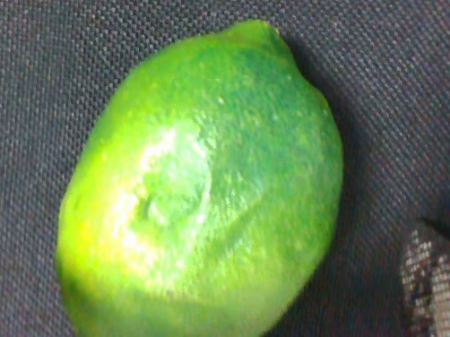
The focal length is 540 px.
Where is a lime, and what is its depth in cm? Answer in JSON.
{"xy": [197, 215], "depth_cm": 10.8}
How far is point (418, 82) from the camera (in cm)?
16.5
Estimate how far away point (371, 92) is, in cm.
16.5
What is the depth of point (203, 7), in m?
0.161
